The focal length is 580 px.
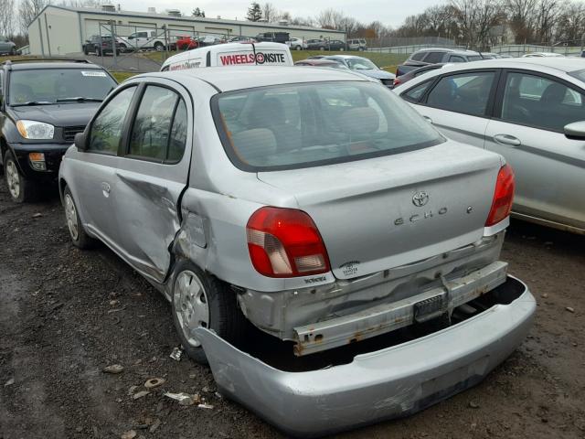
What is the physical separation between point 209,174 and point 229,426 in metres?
1.25

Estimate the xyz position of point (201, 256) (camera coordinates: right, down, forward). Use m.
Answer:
(-0.46, 0.19, 2.92)

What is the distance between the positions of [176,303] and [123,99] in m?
1.73

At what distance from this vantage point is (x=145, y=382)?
10.6ft

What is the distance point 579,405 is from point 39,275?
4.14 metres

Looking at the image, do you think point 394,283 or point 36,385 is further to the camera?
point 36,385

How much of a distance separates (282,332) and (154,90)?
204 centimetres

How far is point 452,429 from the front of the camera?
8.98ft

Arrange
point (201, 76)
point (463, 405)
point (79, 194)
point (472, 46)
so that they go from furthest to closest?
1. point (472, 46)
2. point (79, 194)
3. point (201, 76)
4. point (463, 405)

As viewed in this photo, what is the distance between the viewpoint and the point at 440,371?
8.35 feet

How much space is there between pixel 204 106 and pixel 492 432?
222 cm

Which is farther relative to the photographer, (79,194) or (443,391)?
(79,194)

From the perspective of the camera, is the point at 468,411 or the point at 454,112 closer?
the point at 468,411

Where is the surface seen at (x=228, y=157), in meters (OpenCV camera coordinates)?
(-0.32, -0.31, 2.91)

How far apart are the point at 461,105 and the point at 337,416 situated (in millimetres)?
4008

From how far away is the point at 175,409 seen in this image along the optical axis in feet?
9.77

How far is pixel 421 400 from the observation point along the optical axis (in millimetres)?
2582

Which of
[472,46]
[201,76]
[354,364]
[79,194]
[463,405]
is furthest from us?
[472,46]

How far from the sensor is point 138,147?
3816 millimetres

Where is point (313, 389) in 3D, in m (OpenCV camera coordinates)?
(0.09, 0.69, 2.36)

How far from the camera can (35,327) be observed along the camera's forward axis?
3938 mm

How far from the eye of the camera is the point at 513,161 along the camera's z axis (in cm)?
494

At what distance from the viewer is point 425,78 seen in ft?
20.1
